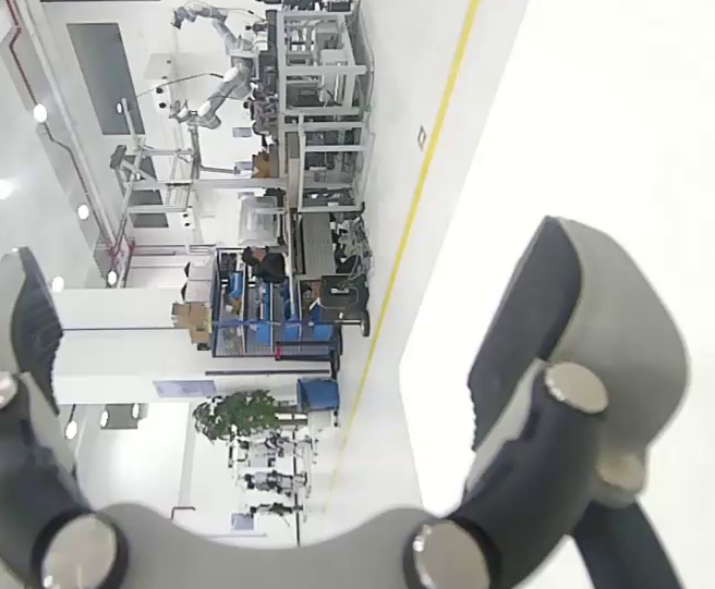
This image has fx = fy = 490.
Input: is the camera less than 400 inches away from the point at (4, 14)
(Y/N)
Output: Y
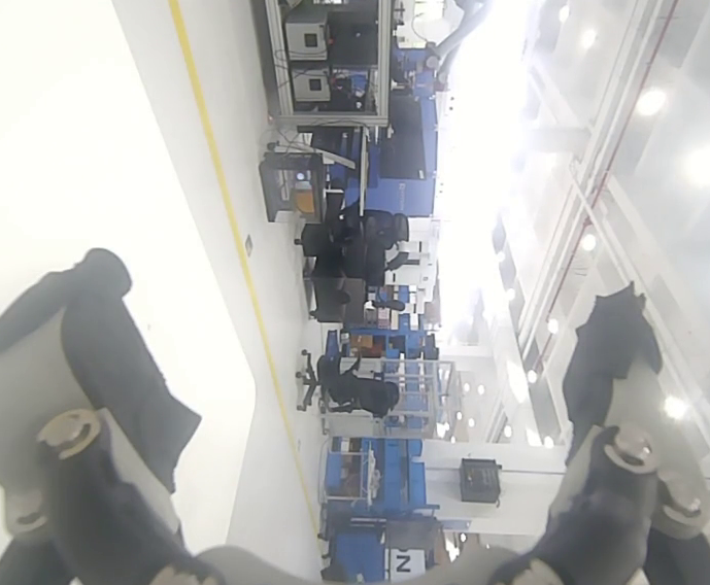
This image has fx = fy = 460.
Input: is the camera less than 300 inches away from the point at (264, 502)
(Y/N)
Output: Y
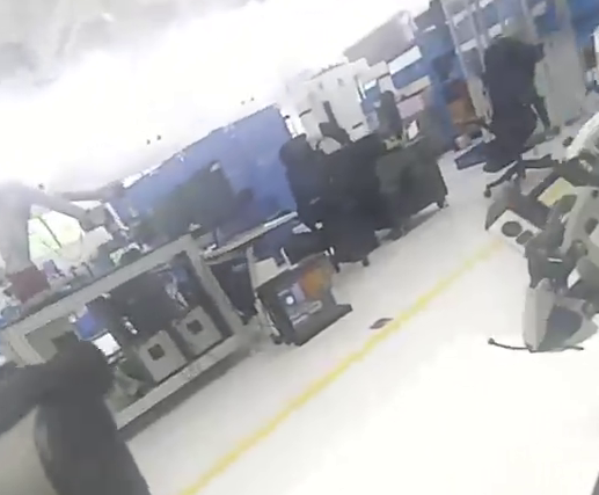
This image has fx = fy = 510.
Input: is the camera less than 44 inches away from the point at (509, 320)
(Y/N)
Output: N
